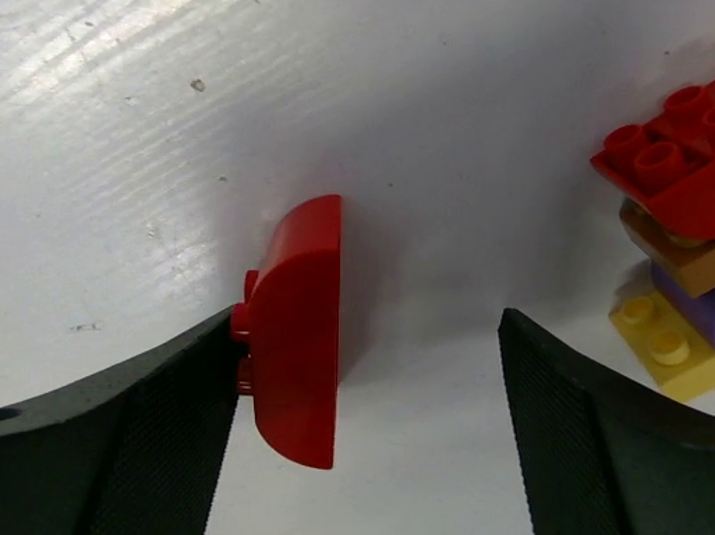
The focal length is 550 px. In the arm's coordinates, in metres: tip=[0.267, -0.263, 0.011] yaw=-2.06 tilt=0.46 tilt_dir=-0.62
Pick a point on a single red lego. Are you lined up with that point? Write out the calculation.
Single red lego: pixel (298, 332)
Spot straight below the gripper: (371, 309)
Gap right in the picture ≈ -0.016 m
Gap up in the picture ≈ 0.014 m, ignoring height (the point only appears below the landing spot because of the viewpoint)
Picture right, in the arm's axes = (cos(yaw), sin(yaw)) = (cos(-2.06), sin(-2.06)) = (-0.470, -0.883)
Picture up, in the arm's axes = (-sin(yaw), cos(yaw)) = (0.883, -0.470)
Move = gap right · picture right + gap up · picture up = -0.016 · (-0.470, -0.883) + 0.014 · (0.883, -0.470) = (0.020, 0.008) m
Target = tip + move = (0.267, -0.263) + (0.020, 0.008) = (0.287, -0.255) m
Distance to move = √(0.020² + 0.008²) = 0.022 m
Lined up (within 0.02 m)? 0.022 ≥ 0.02, so no
